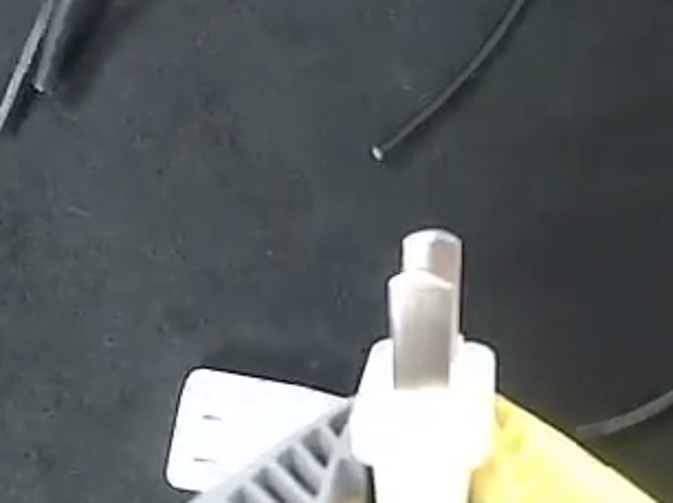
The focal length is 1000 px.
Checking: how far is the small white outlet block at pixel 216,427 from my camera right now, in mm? roughly 277 mm
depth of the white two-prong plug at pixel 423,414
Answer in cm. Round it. roughly 12 cm
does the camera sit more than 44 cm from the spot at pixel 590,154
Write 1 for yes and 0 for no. 0
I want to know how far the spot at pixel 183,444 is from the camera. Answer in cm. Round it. roughly 28 cm
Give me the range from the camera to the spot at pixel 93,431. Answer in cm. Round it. roughly 29 cm
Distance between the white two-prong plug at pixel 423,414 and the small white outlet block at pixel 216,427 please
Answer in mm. roughly 169 mm
